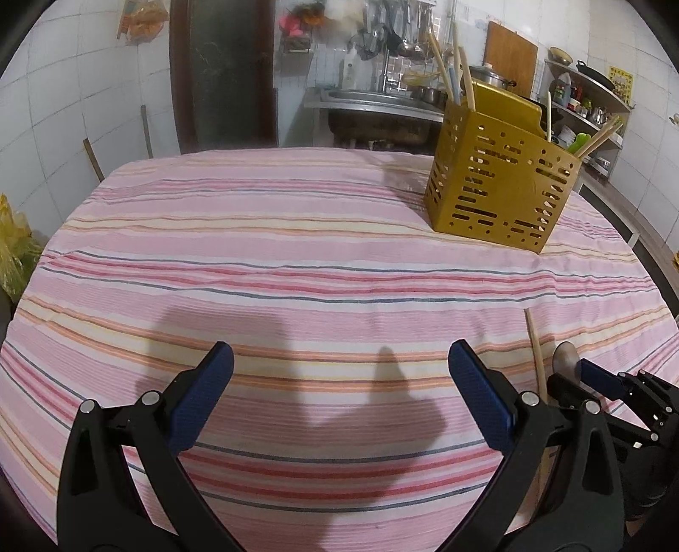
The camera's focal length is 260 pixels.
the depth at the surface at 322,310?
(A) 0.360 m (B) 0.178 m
(B) 0.178 m
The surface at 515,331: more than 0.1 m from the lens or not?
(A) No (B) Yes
(B) Yes
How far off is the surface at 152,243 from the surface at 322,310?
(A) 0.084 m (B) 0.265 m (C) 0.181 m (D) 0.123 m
(C) 0.181 m
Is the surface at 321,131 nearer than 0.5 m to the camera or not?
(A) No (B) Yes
(A) No
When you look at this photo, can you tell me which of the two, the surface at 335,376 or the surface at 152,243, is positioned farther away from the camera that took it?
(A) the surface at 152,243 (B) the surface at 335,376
(A) the surface at 152,243
